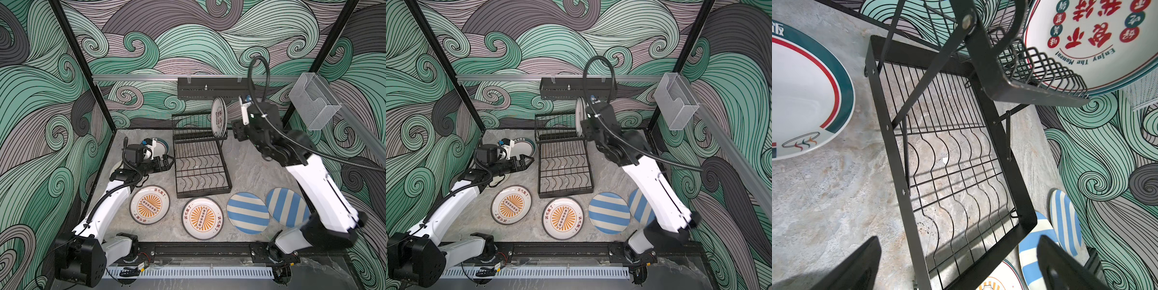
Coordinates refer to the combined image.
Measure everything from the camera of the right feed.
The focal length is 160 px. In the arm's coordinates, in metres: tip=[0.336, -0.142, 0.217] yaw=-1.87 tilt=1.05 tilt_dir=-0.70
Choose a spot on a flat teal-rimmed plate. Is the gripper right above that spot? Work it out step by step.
Flat teal-rimmed plate: at (780, 95)
Going straight down, the gripper lands at: (883, 236)
Error right in the picture: about -0.168 m
Error up in the picture: about 0.166 m
Picture right, in the arm's axes = (cos(yaw), sin(yaw)) = (cos(-1.87), sin(-1.87)) = (-0.295, -0.956)
Picture up, in the arm's axes = (-sin(yaw), cos(yaw)) = (0.956, -0.295)
Move = error right * picture right + error up * picture up = -0.168 * (-0.295, -0.956) + 0.166 * (0.956, -0.295) = (0.208, 0.112) m
Goal = tip + move = (0.336, -0.142) + (0.208, 0.112) = (0.544, -0.030) m
Length of the move = sqrt(0.208^2 + 0.112^2) = 0.236 m
Lined up (within 0.02 m)? 0.236 >= 0.02, so no
